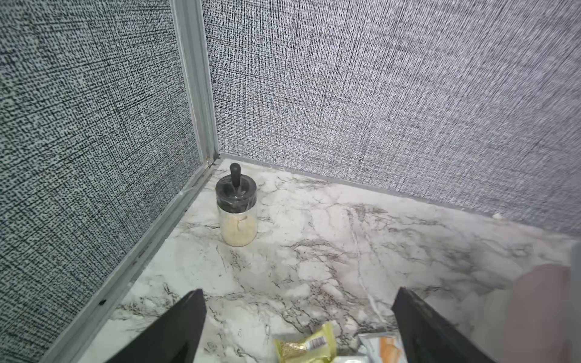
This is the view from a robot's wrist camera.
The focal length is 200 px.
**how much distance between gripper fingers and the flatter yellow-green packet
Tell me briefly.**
Something like 21.9cm.

